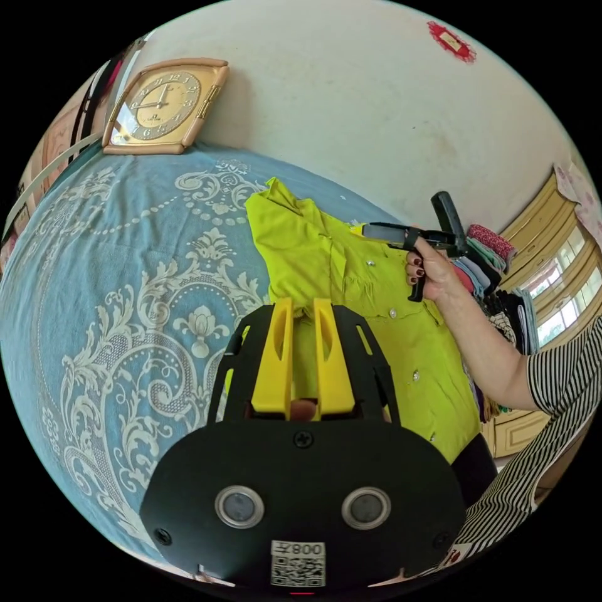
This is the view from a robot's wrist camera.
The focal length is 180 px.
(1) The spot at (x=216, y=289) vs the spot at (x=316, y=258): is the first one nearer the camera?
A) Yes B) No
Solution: A
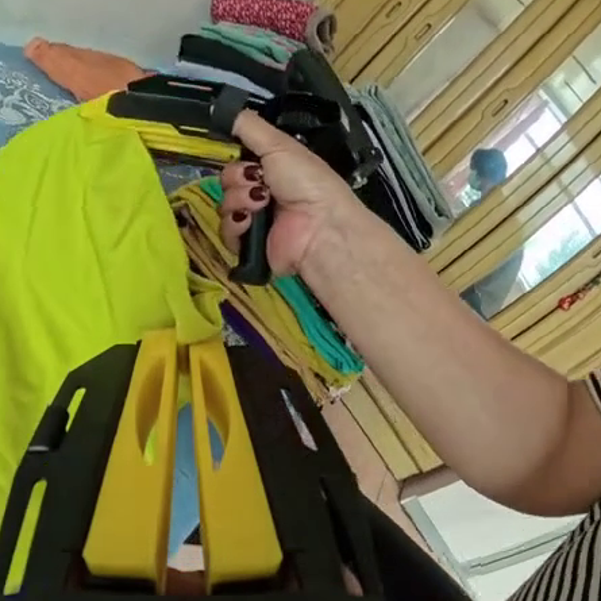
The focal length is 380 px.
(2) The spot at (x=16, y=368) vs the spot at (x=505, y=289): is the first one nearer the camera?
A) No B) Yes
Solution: B
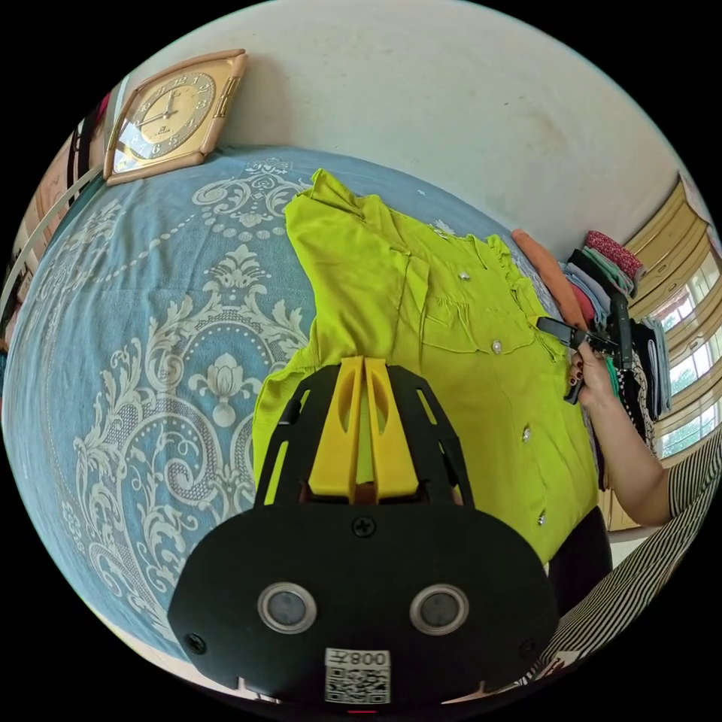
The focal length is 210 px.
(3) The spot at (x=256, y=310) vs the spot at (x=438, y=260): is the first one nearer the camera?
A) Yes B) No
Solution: A
